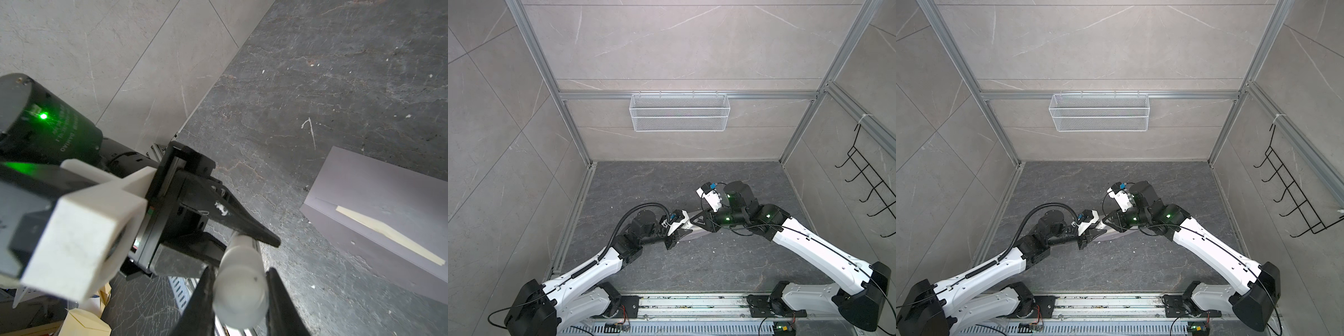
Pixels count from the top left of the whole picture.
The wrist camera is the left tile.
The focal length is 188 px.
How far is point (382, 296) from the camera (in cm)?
24.7
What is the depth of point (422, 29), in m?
0.323
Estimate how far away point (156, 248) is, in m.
0.133
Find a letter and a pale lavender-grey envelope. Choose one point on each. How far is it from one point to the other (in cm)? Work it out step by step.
Letter: at (392, 235), depth ≈ 26.0 cm
Pale lavender-grey envelope: at (421, 203), depth ≈ 25.5 cm
Offset in the image plane ≈ 5.4 cm
Depth offset = 26.0 − 25.5 = 0.5 cm
Total distance = √(offset in the image plane² + depth offset²) = √(5.4² + 0.5²) = 5.4 cm
